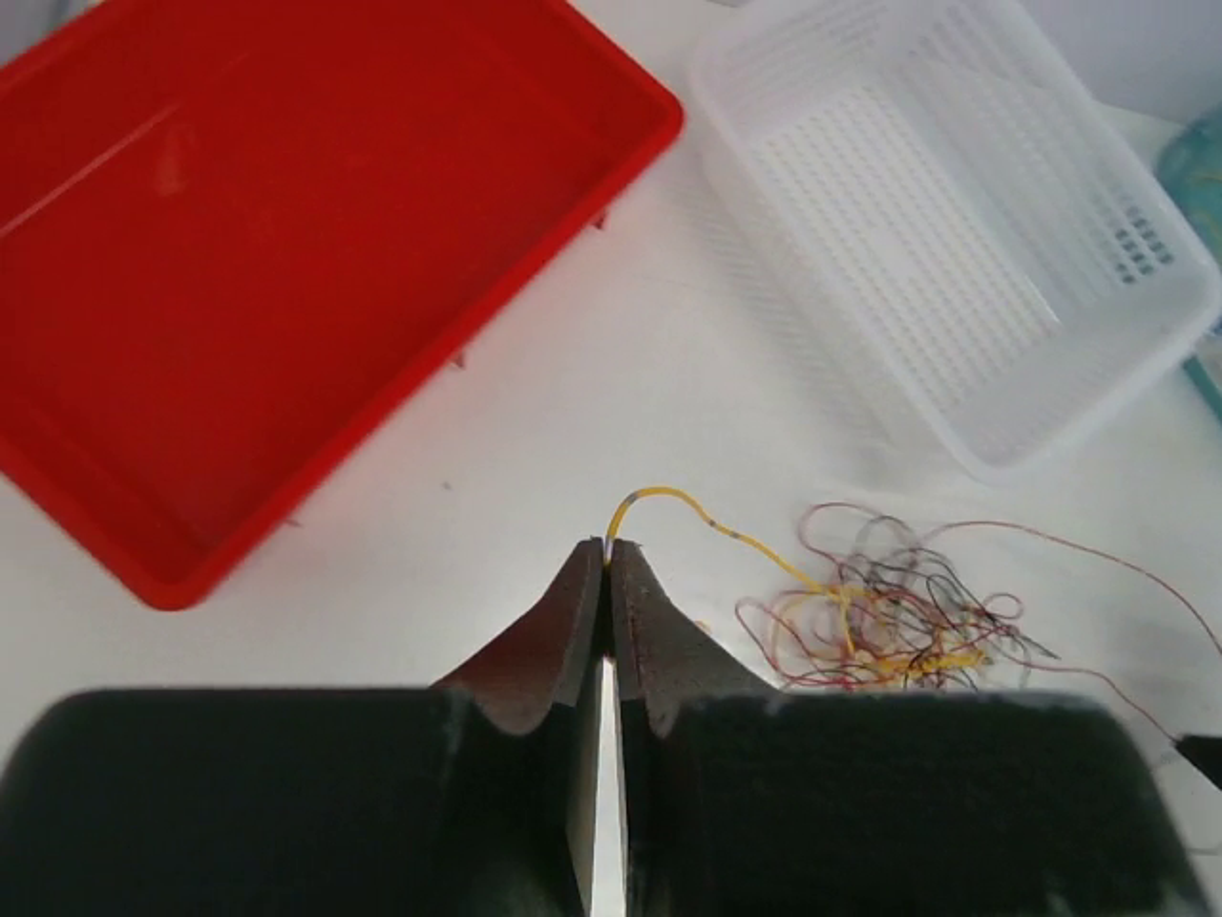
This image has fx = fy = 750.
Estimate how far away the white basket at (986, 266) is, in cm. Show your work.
Real span ≈ 26.3 cm
Edge pixels: (785, 321), (1083, 92)
Span in the image = √((1083 - 785)² + (321 - 92)²) = 376 px
Distance = focal length × real span / span in the image = 750 × 26.3 / 376 = 52.5 cm
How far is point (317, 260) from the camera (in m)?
0.518
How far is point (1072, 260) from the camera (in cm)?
56.9
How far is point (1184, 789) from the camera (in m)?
0.540
